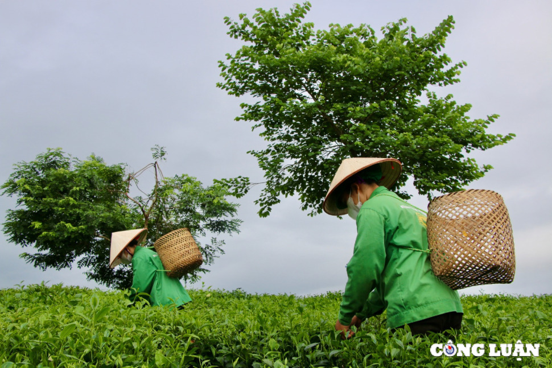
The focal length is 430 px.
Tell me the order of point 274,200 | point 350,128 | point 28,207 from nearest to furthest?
point 350,128, point 274,200, point 28,207

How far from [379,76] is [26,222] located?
1356 cm

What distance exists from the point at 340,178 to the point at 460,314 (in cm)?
132

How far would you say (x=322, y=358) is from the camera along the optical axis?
2707mm

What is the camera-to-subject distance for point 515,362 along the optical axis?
8.69 feet

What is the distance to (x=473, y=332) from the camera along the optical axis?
2.91 metres

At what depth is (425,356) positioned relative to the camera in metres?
2.53

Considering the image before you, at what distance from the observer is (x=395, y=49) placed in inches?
424

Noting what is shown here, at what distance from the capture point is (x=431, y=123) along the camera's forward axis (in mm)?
11258

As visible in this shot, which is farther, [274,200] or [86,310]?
[274,200]

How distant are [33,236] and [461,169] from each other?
15.1m

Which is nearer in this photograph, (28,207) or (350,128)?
(350,128)

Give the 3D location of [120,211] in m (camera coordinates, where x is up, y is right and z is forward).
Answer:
(-0.94, -5.22, 14.49)

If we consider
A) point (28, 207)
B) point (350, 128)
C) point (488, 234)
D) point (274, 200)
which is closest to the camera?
point (488, 234)

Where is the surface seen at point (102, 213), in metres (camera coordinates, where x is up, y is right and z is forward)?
(-0.99, -5.84, 14.45)

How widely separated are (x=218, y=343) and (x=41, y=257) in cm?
1612

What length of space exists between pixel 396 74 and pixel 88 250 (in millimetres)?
12573

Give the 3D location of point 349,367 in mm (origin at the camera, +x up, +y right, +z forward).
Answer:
(-1096, 440, 2566)

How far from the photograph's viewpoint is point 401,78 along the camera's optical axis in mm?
11453

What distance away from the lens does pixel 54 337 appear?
2486mm

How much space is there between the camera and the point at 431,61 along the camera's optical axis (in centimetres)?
1180

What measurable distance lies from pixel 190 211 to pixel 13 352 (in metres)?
12.1

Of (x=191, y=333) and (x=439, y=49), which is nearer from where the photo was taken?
(x=191, y=333)
